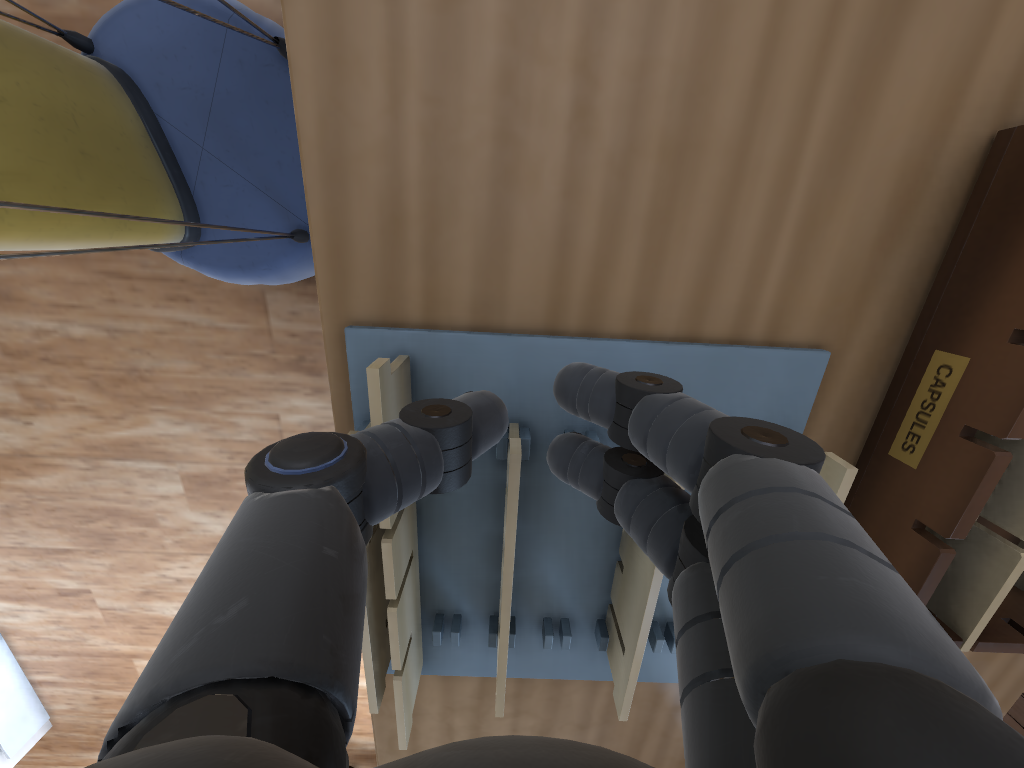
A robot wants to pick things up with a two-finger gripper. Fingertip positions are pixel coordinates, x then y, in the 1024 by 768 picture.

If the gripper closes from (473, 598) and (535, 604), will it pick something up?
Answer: Yes

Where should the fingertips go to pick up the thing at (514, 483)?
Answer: [[487, 565], [526, 566]]

